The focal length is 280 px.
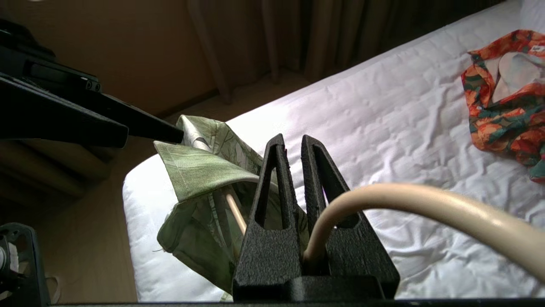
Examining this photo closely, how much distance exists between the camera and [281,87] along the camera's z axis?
1.87 metres

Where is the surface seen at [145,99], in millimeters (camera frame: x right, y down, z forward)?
(-744, -325, 1587)

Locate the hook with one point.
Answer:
(425, 205)

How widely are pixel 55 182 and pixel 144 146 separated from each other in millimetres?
447

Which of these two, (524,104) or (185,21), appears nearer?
(524,104)

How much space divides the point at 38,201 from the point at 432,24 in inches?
95.77

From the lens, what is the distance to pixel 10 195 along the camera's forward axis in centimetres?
123.7

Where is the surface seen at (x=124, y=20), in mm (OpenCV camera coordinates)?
(-682, -618, 1233)

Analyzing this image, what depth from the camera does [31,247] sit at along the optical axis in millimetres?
467

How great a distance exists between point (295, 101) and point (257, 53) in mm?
1122

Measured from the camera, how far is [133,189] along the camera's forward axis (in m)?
0.74

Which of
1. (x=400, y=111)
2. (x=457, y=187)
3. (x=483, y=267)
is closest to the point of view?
(x=483, y=267)

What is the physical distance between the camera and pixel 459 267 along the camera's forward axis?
574 mm

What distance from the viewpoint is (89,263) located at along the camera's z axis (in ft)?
4.01

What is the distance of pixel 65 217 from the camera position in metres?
1.34

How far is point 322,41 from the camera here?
1540 mm

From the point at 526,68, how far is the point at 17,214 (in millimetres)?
2123
